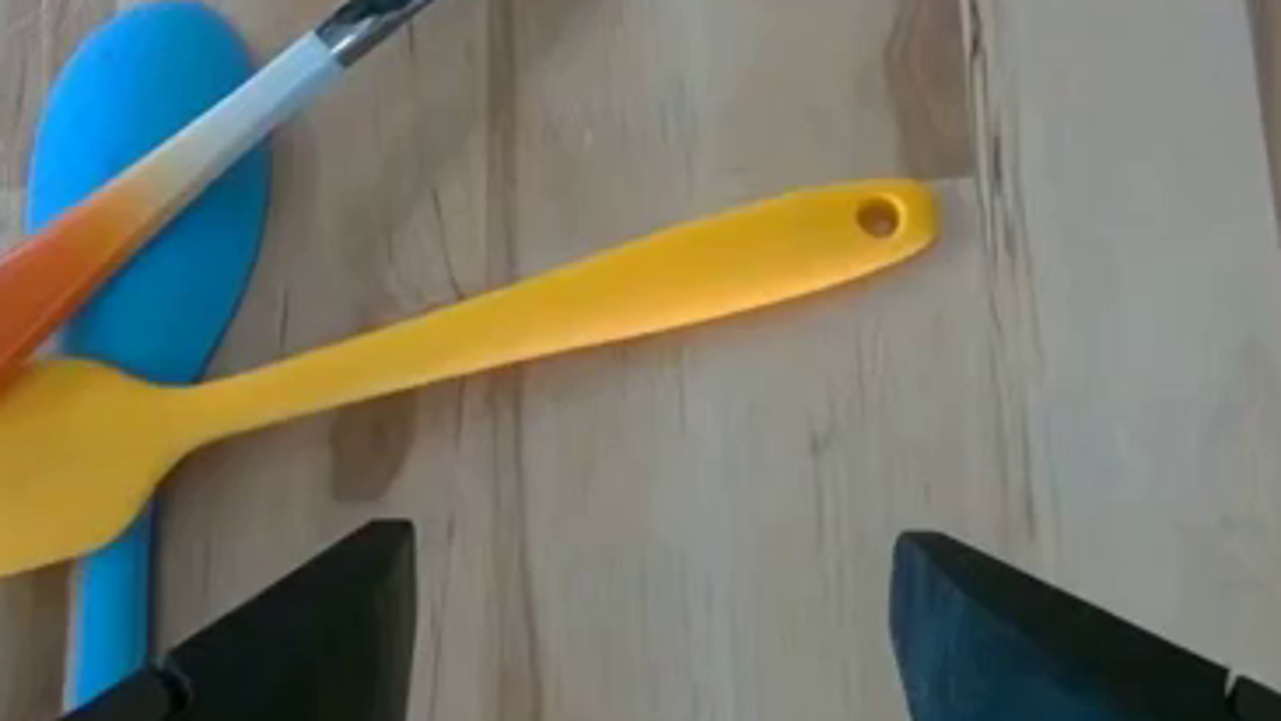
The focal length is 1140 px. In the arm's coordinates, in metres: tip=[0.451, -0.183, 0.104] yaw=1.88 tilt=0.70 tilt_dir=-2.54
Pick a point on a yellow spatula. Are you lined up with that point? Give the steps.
Yellow spatula: at (404, 365)
Where the gripper would land if lowered straight down: (731, 669)
Gap right in the image ≈ -0.054 m
Gap up in the image ≈ 0.053 m
Image right, in the arm's axes = (cos(yaw), sin(yaw)) = (cos(1.88), sin(1.88)) = (-0.304, 0.953)
Image up, in the arm's axes = (-sin(yaw), cos(yaw)) = (-0.953, -0.304)
Move = gap right × image right + gap up × image up = -0.054 × (-0.304, 0.953) + 0.053 × (-0.953, -0.304) = (-0.034, -0.068) m
New position = tip + move = (0.451, -0.183) + (-0.034, -0.068) = (0.417, -0.251) m
Length of the move = √((-0.034)² + (-0.068)²) = 0.076 m
Lined up (within 0.02 m)? 0.076 ≥ 0.02, so no
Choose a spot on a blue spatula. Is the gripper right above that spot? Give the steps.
Blue spatula: at (138, 337)
Where the gripper would land if lowered straight down: (731, 669)
Gap right in the image ≈ -0.108 m
Gap up in the image ≈ 0.064 m
Image right, in the arm's axes = (cos(yaw), sin(yaw)) = (cos(1.88), sin(1.88)) = (-0.304, 0.953)
Image up, in the arm's axes = (-sin(yaw), cos(yaw)) = (-0.953, -0.304)
Move = gap right × image right + gap up × image up = -0.108 × (-0.304, 0.953) + 0.064 × (-0.953, -0.304) = (-0.028, -0.122) m
New position = tip + move = (0.451, -0.183) + (-0.028, -0.122) = (0.423, -0.305) m
Length of the move = √((-0.028)² + (-0.122)²) = 0.125 m
Lined up (within 0.02 m)? 0.125 ≥ 0.02, so no
